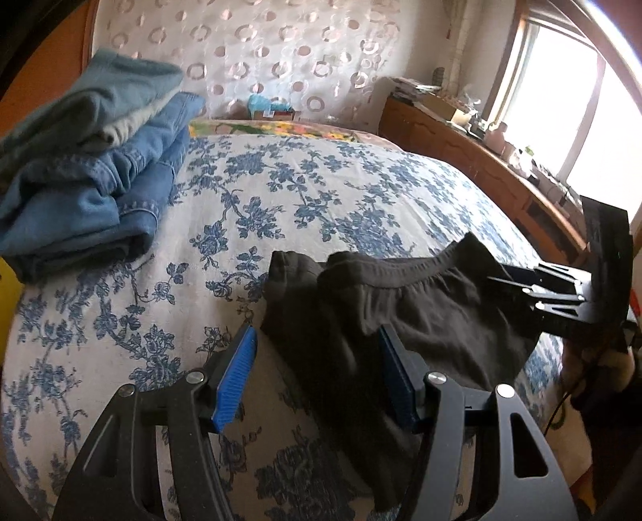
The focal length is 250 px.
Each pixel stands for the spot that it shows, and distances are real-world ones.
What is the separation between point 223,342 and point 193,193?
0.145 metres

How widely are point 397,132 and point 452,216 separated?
1.767m

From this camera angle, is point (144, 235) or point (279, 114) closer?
point (144, 235)

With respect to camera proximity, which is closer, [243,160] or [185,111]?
[185,111]

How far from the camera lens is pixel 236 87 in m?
1.278

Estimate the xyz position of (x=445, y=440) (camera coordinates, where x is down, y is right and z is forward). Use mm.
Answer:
(43, 34, 47)

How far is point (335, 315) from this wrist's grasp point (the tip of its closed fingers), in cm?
2.1

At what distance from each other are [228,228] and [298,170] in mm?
122

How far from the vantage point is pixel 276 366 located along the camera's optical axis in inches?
4.67

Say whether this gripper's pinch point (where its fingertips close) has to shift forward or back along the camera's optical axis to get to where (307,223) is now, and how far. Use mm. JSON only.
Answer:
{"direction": "forward", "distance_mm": 67}

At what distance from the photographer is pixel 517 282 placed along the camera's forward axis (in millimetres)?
159

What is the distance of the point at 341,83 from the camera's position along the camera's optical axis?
4.725 feet

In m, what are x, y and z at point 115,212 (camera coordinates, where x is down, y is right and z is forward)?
(-0.038, -0.125, 0.114)

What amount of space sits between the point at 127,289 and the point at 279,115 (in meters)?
1.595

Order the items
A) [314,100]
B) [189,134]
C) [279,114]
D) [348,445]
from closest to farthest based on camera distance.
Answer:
[348,445] → [189,134] → [279,114] → [314,100]

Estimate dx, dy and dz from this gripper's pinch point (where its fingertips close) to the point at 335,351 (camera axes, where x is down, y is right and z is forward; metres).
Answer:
(0.002, 0.009, -0.020)

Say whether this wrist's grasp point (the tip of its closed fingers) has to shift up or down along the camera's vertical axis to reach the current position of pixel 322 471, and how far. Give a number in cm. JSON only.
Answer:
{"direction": "down", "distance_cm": 5.7}

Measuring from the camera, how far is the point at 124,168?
0.364ft

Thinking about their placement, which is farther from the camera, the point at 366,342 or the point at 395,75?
the point at 395,75

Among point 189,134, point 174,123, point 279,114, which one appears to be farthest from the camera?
point 279,114

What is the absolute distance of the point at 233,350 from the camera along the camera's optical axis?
92 millimetres

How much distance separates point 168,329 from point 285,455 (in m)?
0.089

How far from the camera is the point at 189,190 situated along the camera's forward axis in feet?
0.649

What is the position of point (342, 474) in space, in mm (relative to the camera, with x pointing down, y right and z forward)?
(94, 12, 88)

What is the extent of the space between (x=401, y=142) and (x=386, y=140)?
0.539 m

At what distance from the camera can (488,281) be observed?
0.158 m

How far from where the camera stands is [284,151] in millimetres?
285
